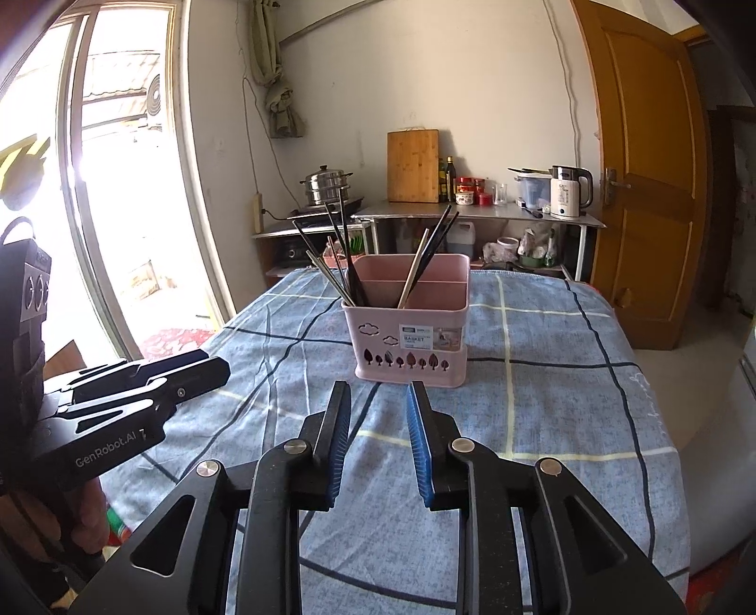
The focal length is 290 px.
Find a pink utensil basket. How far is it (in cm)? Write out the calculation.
Pixel: (416, 342)
Endpoints: (346, 318), (466, 321)
Size in pixels = sqrt((466 - 346)^2 + (321 - 318)^2) = 120 px
Real size: about 13.9 cm
Depth = focal length * real size / size in pixels = 290 * 13.9 / 120 = 33.6 cm
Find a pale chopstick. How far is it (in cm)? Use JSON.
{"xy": [416, 261], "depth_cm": 31.2}
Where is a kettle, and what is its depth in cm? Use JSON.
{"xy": [568, 204], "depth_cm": 97.9}
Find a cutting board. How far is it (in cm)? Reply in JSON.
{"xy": [413, 150], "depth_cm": 146.3}
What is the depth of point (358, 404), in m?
0.346
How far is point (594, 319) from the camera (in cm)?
41.9
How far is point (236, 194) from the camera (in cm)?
138.6
